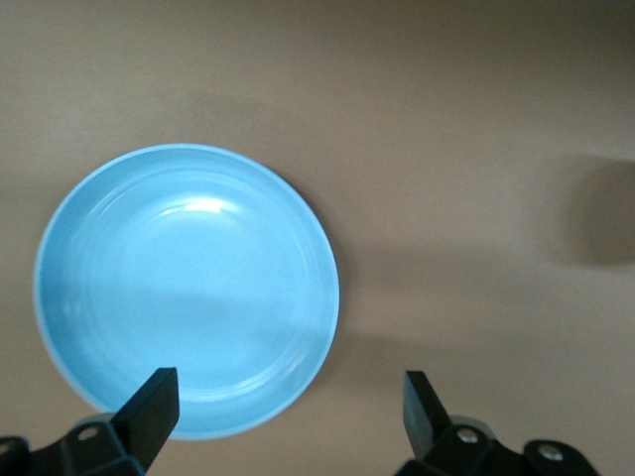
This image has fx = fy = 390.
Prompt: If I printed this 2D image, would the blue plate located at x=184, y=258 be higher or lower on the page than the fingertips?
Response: higher

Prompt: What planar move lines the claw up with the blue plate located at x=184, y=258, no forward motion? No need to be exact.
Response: 8 cm to the left, 3 cm up

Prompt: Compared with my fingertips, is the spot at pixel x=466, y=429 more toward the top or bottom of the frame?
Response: bottom

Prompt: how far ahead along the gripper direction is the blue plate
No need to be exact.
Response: roughly 11 cm

